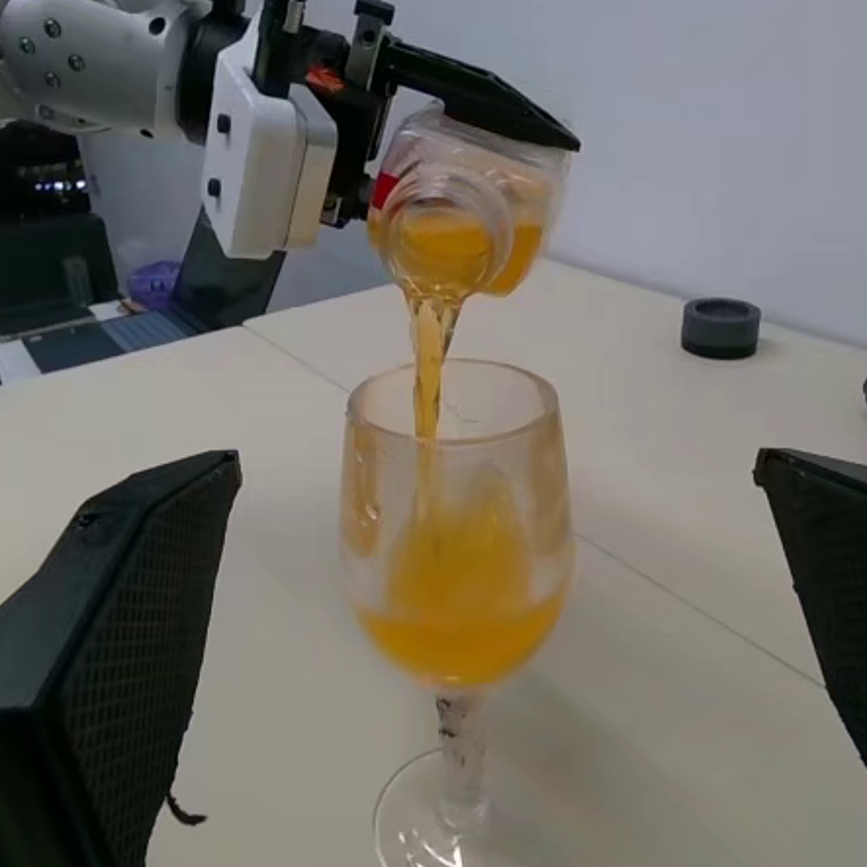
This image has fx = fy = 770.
Side to side, the width of the bottle is about 59 mm.
The z-distance from the camera to the bottle is 225 mm.
